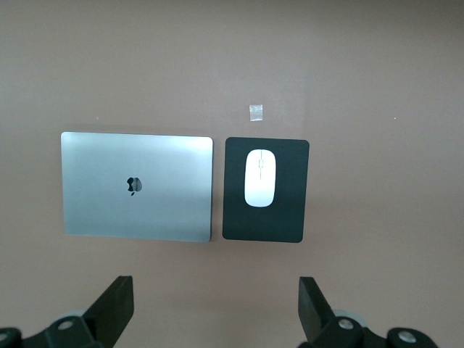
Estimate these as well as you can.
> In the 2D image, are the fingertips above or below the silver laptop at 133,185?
The fingertips appear below the silver laptop at 133,185 in the 2D image.
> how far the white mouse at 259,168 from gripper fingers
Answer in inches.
The white mouse at 259,168 is 15.9 inches away.
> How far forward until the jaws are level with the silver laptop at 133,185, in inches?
Roughly 15.6 inches ahead of the tips.
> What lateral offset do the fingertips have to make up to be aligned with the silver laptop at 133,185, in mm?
Roughly 192 millimeters to the left for the silver laptop at 133,185.
